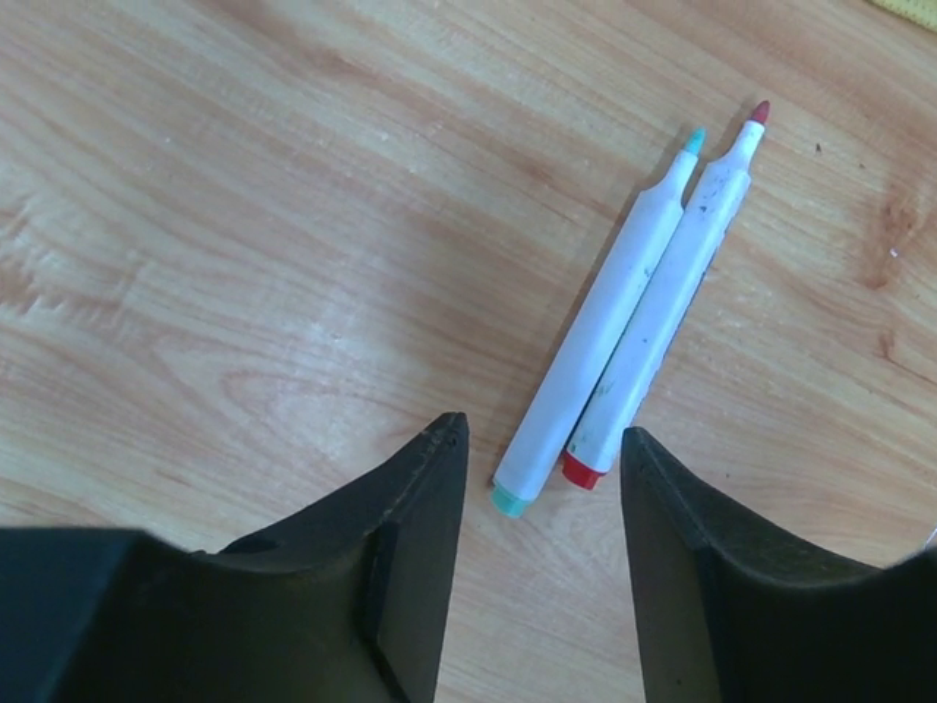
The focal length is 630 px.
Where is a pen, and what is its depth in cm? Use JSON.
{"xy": [722, 189], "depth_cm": 16.3}
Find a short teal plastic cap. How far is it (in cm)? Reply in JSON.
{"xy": [505, 501], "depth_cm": 17.1}
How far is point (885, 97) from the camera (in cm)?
17.2
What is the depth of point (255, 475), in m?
0.167
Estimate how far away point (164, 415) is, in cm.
16.2
